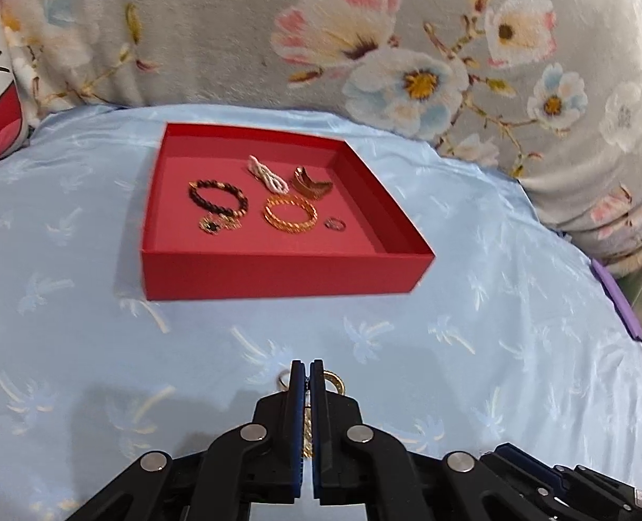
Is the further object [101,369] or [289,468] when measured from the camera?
[101,369]

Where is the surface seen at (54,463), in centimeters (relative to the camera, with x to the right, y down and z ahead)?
(-14.7, 10.9, 10.5)

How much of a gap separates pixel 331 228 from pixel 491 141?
478 millimetres

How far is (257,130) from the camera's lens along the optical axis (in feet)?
1.27

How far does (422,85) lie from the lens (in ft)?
1.61

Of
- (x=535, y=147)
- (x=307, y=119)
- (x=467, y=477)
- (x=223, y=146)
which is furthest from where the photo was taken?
(x=535, y=147)

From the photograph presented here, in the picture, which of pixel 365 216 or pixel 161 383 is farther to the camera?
pixel 365 216

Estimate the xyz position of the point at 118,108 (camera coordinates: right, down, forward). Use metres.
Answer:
(-0.332, -0.263, 0.420)

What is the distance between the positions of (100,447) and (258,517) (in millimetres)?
96

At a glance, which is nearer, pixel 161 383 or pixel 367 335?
pixel 161 383

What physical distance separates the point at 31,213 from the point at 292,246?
0.924 feet

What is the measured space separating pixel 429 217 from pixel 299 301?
0.26 meters

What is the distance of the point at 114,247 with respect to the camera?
0.783 feet

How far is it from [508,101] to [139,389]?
0.71 m

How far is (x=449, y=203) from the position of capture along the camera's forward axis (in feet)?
1.57

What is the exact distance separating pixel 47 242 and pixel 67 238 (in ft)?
0.07

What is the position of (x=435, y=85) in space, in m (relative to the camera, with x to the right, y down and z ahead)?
(0.205, -0.314, 0.493)

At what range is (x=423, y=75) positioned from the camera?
18.72 inches

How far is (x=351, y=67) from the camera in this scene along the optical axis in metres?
0.46

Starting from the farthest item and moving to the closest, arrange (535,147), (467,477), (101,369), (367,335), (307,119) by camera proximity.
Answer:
(535,147) > (307,119) > (367,335) > (101,369) > (467,477)

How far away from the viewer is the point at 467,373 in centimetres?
25.3

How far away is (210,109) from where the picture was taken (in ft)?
1.49

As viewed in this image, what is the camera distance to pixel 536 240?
563 millimetres
